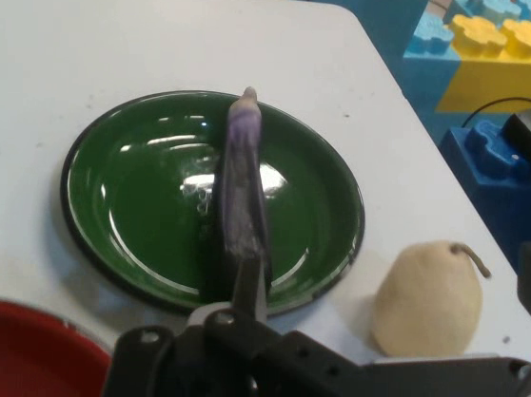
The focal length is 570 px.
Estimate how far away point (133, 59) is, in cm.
57.1
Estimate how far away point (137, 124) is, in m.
0.472
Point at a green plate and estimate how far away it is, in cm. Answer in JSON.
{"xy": [139, 173], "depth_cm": 45.7}
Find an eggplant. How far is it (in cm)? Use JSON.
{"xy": [242, 216], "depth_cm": 40.8}
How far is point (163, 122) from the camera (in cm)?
48.7
